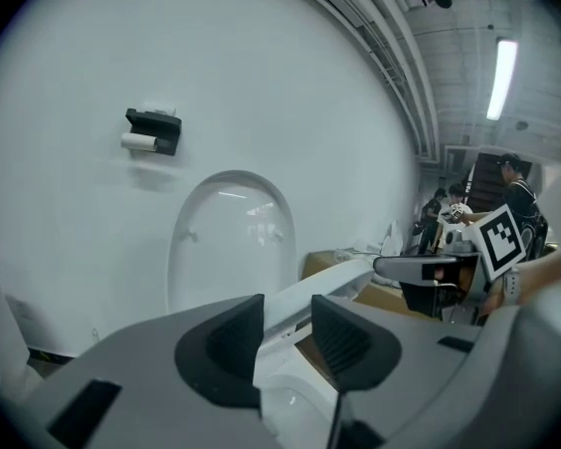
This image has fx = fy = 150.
Question: Point to any lid. If it isn't there, say "can't see it".
Answer: [229, 238]

